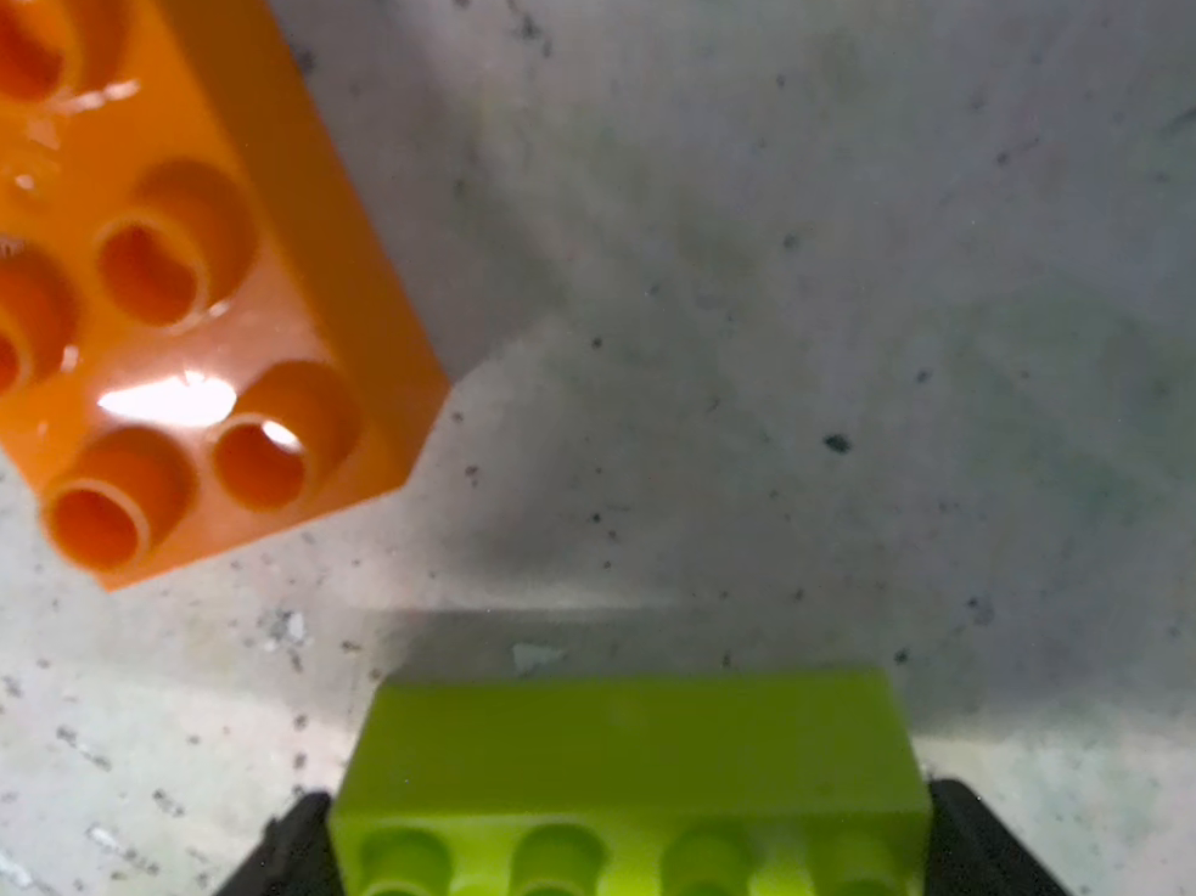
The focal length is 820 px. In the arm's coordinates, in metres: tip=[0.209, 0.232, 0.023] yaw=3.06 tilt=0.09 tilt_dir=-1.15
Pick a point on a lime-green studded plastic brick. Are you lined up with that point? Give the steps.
Lime-green studded plastic brick: at (636, 812)
Going straight down, the gripper lands at: (616, 818)
Offset right in the picture ≈ 0.002 m
Offset up in the picture ≈ 0.008 m
Picture right, in the arm's axes = (cos(yaw), sin(yaw)) = (cos(3.06), sin(3.06)) = (-0.997, 0.082)
Picture up, in the arm's axes = (-sin(yaw), cos(yaw)) = (-0.082, -0.997)
Move = offset right × picture right + offset up × picture up = 0.002 × (-0.997, 0.082) + 0.008 × (-0.082, -0.997) = (-0.003, -0.008) m
Target = tip + move = (0.209, 0.232) + (-0.003, -0.008) = (0.206, 0.224) m
Distance to move = √((-0.003)² + (-0.008)²) = 0.009 m
Lined up (within 0.02 m)? 0.009 < 0.02, so yes
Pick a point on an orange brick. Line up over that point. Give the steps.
Orange brick: at (89, 232)
Going straight down, the gripper lands at: (616, 818)
Offset right in the picture ≈ -0.042 m
Offset up in the picture ≈ 0.067 m
Picture right, in the arm's axes = (cos(yaw), sin(yaw)) = (cos(3.06), sin(3.06)) = (-0.997, 0.082)
Picture up, in the arm's axes = (-sin(yaw), cos(yaw)) = (-0.082, -0.997)
Move = offset right × picture right + offset up × picture up = -0.042 × (-0.997, 0.082) + 0.067 × (-0.082, -0.997) = (0.036, -0.070) m
Target = tip + move = (0.209, 0.232) + (0.036, -0.070) = (0.245, 0.162) m
Distance to move = √(0.036² + (-0.070)²) = 0.079 m
Lined up to begin with (within 0.02 m)? 0.079 ≥ 0.02, so no
